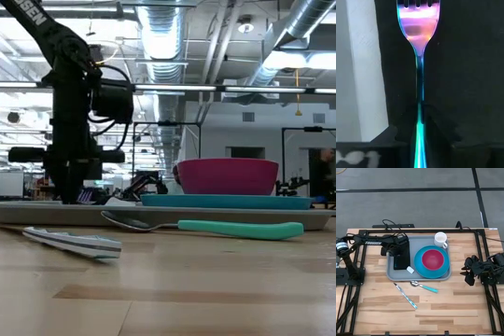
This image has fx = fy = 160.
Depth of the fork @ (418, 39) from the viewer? 9.9 cm
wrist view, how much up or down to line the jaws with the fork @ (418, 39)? Up: 4.8 cm
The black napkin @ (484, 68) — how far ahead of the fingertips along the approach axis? 0.7 cm
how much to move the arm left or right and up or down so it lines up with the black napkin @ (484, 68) Right: 4.2 cm, then up: 2.9 cm
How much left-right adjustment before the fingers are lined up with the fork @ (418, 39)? Left: 0.3 cm
